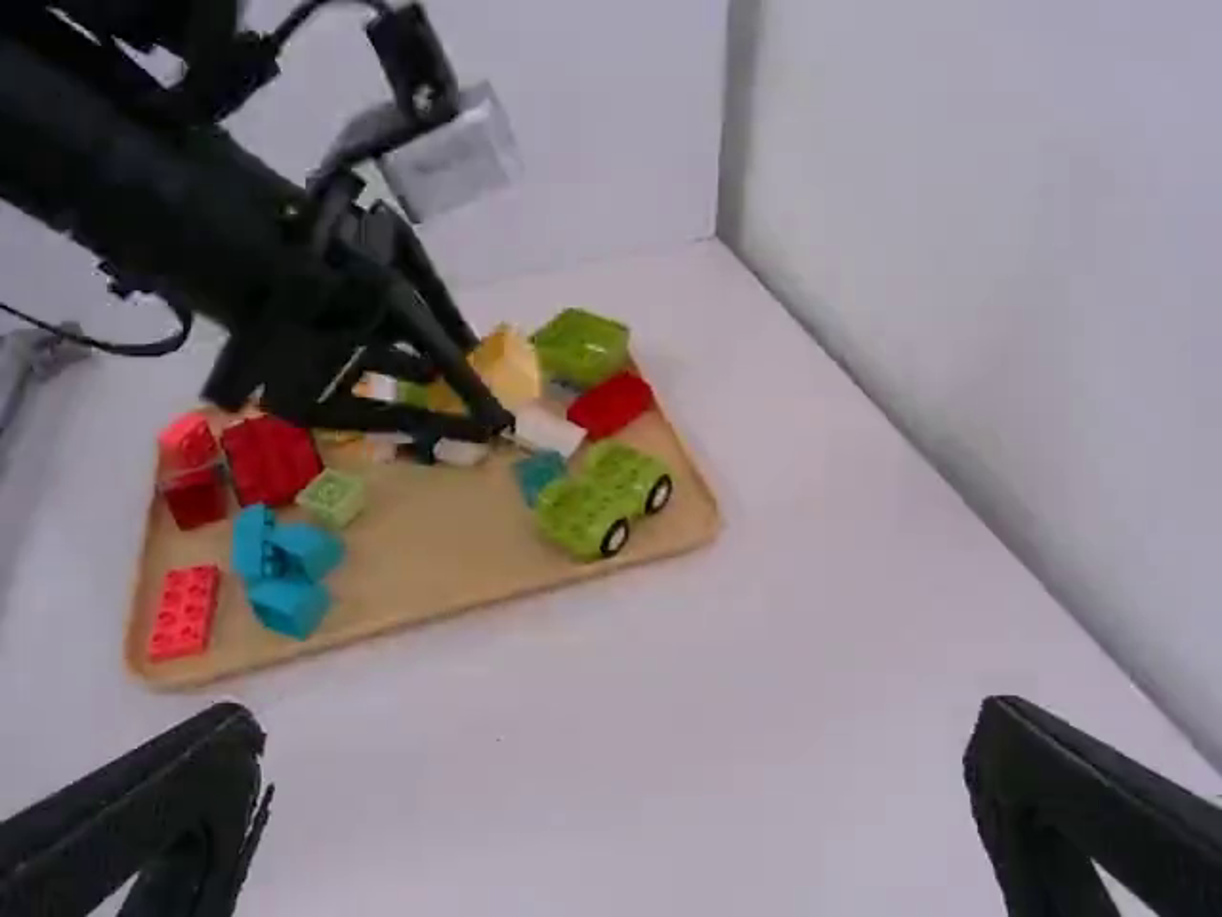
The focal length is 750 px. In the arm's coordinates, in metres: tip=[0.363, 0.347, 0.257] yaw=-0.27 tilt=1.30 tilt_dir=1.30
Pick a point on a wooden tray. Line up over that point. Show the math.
Wooden tray: pixel (442, 595)
Going straight down, the gripper lands: below the picture
Error right in the picture ≈ -0.117 m
Error up in the picture ≈ 0.257 m
Picture right, in the arm's axes = (cos(yaw), sin(yaw)) = (cos(-0.27), sin(-0.27)) = (0.964, -0.267)
Picture up, in the arm's axes = (-sin(yaw), cos(yaw)) = (0.267, 0.964)
Move = error right × picture right + error up × picture up = -0.117 × (0.964, -0.267) + 0.257 × (0.267, 0.964) = (-0.044, 0.279) m
New position = tip + move = (0.363, 0.347) + (-0.044, 0.279) = (0.319, 0.626) m
Length of the move = √((-0.044)² + 0.279²) = 0.282 m
Lined up before moving (within 0.02 m)? 0.282 ≥ 0.02, so no
